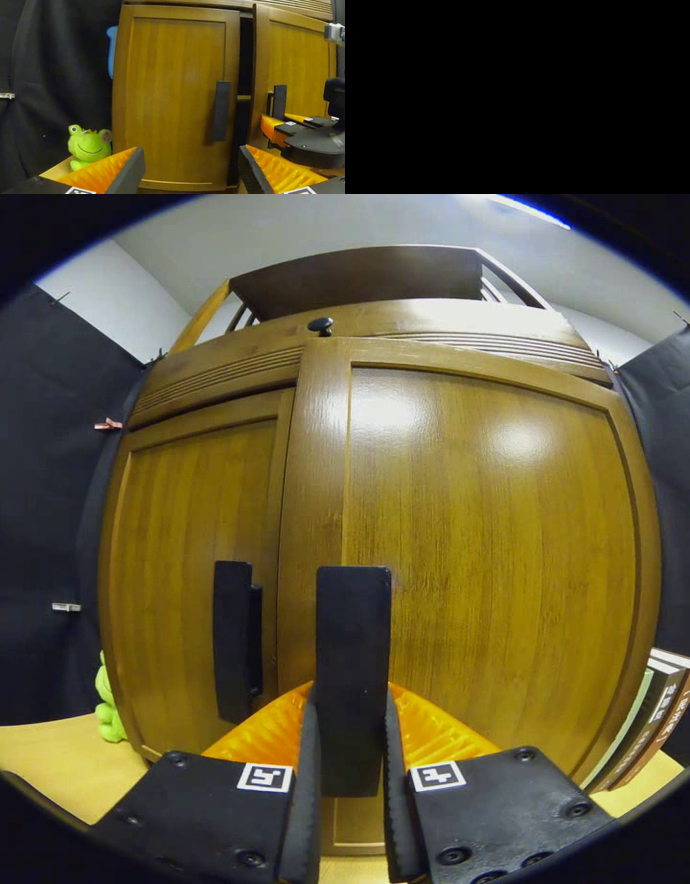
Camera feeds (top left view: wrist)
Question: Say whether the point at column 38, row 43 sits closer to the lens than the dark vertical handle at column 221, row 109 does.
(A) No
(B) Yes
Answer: A

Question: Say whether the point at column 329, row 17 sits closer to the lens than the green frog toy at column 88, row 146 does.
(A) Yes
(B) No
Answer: A

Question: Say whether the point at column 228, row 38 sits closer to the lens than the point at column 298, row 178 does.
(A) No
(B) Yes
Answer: A

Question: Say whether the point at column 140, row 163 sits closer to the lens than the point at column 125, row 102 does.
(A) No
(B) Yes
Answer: B

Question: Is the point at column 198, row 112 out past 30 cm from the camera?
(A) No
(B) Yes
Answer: B

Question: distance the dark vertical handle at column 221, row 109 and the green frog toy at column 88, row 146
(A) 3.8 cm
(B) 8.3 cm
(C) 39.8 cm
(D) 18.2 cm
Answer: C

